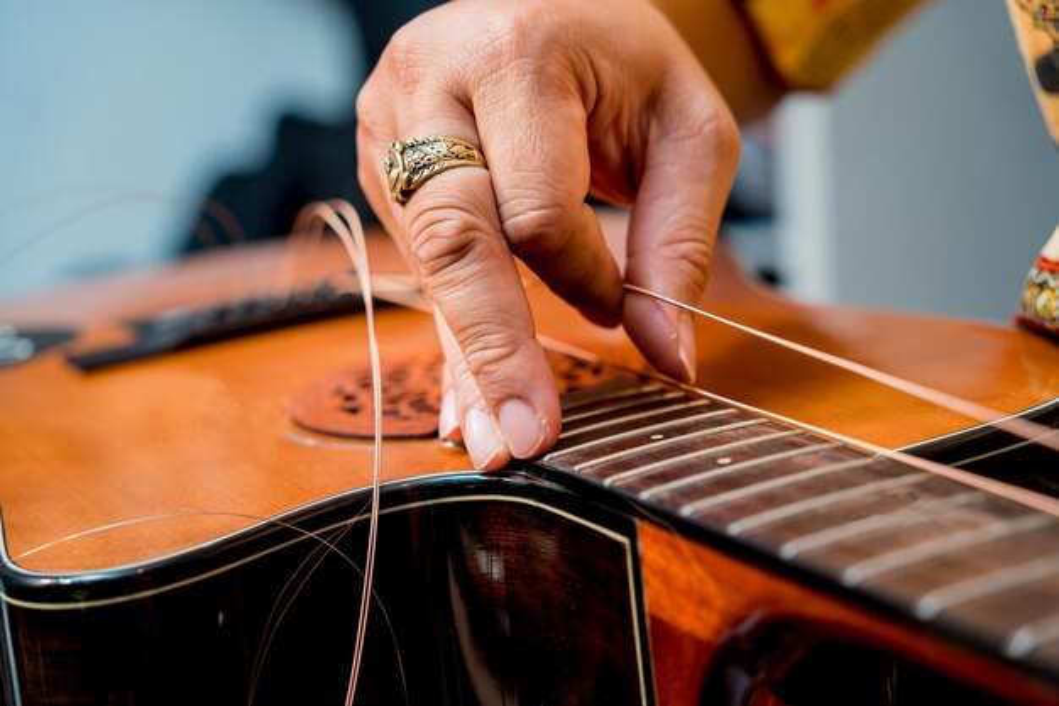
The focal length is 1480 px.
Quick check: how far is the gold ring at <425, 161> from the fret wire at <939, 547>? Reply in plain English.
Straight-line distance, the gold ring at <425, 161> to the fret wire at <939, 547>: 161 mm.
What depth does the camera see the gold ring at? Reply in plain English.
Seen from the camera, the gold ring lies at a depth of 364 mm.
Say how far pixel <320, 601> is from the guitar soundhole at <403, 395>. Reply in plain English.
A string stretched from pixel <320, 601> to the guitar soundhole at <403, 395> would measure 95 mm.
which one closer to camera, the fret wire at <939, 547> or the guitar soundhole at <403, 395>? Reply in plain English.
Comparing how far the fret wire at <939, 547> and the guitar soundhole at <403, 395> are from the camera, the nearer is the fret wire.
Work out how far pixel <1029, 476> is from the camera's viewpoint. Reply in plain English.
Looking through the camera, pixel <1029, 476> is about 343 mm away.
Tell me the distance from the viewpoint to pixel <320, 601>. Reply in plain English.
Pixel <320, 601> appears at a camera distance of 342 mm.
